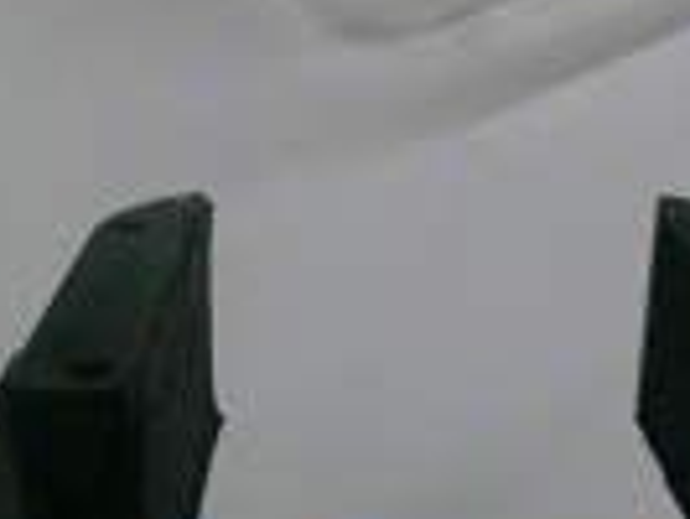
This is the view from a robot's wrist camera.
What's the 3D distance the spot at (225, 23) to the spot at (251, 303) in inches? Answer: The distance is about 3.4in.
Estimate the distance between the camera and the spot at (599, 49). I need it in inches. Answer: Depth: 10.7in.
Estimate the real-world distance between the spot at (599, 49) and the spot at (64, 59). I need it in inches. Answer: About 5.0in apart.
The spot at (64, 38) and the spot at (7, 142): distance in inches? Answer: Roughly 1.4in.
